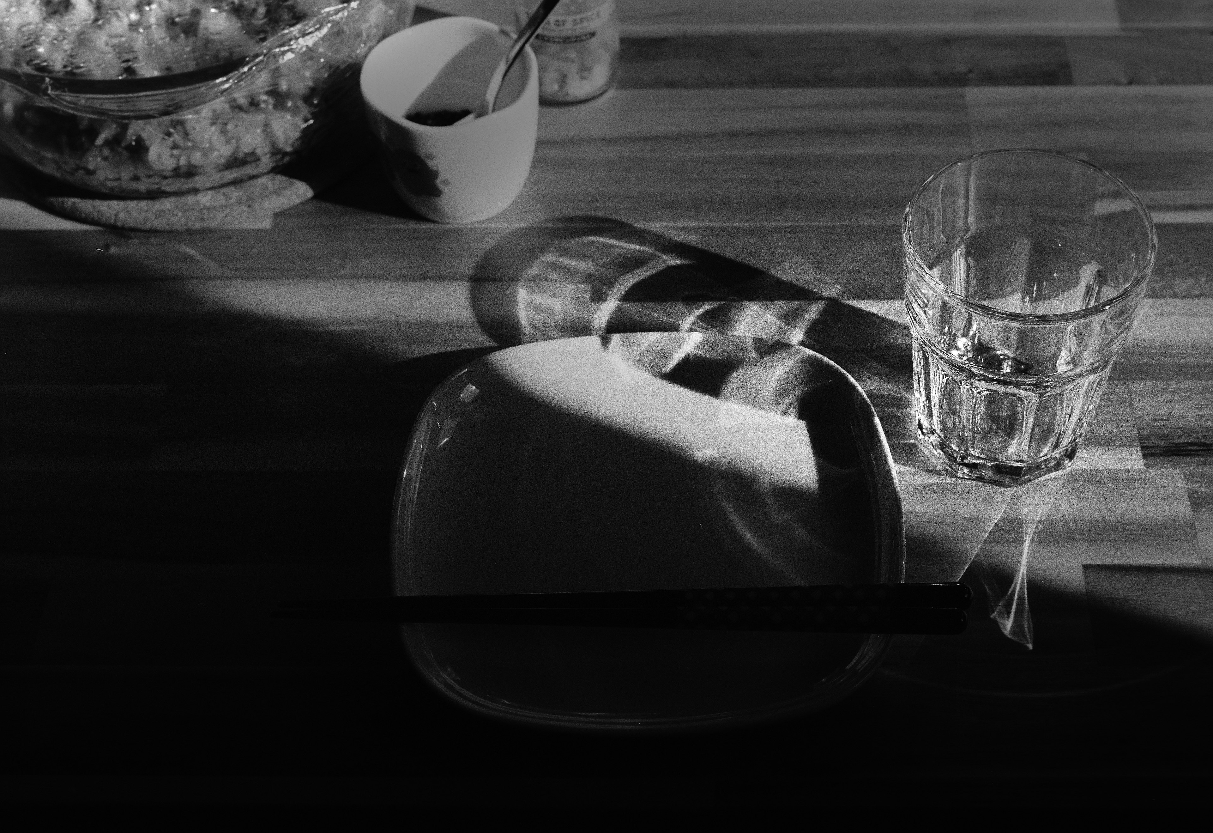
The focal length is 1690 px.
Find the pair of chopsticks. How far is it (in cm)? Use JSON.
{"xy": [677, 607], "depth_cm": 54.0}
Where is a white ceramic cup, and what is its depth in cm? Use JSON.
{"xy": [456, 148], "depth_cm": 63.5}
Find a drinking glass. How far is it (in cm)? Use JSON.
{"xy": [1018, 305], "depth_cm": 61.3}
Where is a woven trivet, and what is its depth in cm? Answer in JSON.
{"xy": [202, 202], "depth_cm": 68.2}
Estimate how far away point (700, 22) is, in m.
0.741
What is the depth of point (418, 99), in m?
0.672
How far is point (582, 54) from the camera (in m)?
0.692
